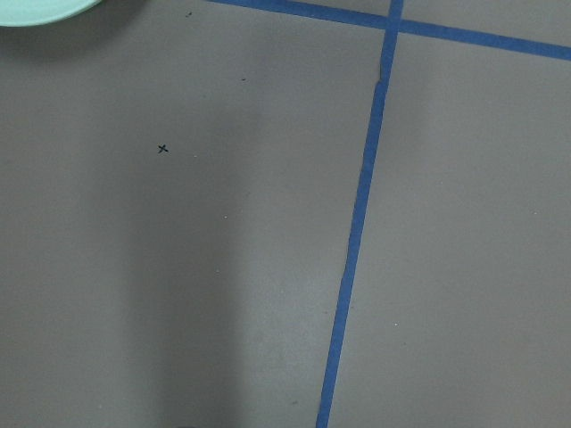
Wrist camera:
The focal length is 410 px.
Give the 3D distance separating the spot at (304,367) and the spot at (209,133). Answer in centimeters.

About 21.2 cm.

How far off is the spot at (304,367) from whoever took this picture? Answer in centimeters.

That's 35.2 cm.

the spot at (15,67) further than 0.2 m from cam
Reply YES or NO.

YES

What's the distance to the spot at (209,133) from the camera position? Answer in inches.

Its depth is about 13.1 in.

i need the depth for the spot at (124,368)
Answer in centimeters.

The camera is 35.2 cm from the spot at (124,368).

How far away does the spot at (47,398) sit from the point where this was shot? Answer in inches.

The depth is 13.9 in.

